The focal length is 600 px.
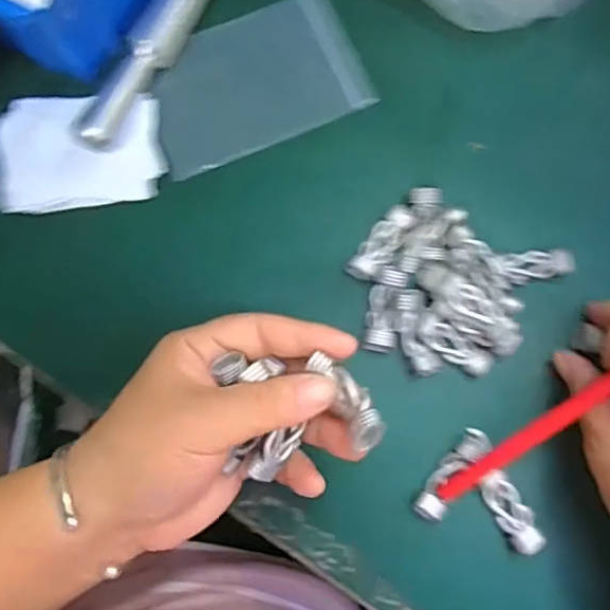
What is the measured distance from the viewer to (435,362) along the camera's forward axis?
1.024 ft

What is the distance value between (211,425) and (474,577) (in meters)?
0.164

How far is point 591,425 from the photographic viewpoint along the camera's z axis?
0.898 ft

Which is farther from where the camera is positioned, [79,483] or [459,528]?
[459,528]

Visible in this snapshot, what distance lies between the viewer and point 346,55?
0.344 meters

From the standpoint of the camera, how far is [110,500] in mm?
235

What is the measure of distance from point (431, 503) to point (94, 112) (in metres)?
0.264

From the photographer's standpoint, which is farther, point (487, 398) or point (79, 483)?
point (487, 398)

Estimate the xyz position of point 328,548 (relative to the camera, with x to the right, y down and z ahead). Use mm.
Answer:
(12, 121, 305)

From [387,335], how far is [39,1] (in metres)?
0.221

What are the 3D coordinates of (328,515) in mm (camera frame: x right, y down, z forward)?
(12, 107, 310)

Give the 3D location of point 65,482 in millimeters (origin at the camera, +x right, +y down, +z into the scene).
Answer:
(-92, 68, 239)

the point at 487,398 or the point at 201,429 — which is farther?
the point at 487,398

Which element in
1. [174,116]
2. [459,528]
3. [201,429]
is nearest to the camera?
[201,429]

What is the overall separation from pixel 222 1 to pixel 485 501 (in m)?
0.311

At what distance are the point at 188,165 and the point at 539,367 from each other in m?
0.221

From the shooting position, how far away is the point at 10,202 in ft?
1.081

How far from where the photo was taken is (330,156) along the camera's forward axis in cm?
35.8

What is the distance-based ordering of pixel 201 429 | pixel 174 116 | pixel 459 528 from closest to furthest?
pixel 201 429
pixel 459 528
pixel 174 116

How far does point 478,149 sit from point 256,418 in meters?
0.206

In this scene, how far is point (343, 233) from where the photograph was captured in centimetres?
38.1

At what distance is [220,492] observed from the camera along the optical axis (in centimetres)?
27.0

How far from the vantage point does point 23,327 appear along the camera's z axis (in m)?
0.365
